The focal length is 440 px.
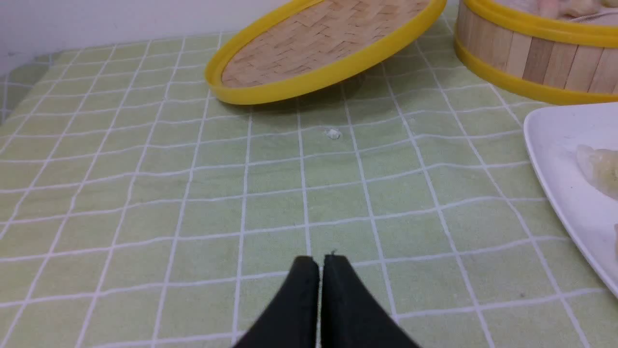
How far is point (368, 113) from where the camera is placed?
0.415 m

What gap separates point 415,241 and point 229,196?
14.9 centimetres

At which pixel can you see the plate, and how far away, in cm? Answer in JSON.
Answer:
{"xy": [554, 159], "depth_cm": 32.7}

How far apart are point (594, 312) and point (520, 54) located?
0.786ft

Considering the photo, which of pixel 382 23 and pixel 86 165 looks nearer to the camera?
pixel 86 165

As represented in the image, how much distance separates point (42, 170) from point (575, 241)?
42.9 cm

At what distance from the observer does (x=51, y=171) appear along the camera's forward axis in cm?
39.8

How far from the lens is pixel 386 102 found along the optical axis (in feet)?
1.398

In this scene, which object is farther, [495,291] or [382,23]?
[382,23]

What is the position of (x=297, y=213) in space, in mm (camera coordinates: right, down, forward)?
(-10, 25, 327)

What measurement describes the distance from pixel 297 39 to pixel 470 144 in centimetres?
25.8

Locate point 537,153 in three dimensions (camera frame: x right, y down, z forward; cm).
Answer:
(16.7, -1.9, 32.2)

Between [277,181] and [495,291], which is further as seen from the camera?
[277,181]

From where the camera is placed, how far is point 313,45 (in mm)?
501

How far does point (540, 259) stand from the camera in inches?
10.79

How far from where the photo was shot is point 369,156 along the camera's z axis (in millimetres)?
367

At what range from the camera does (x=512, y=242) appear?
0.286 m

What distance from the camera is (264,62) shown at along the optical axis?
19.66 inches
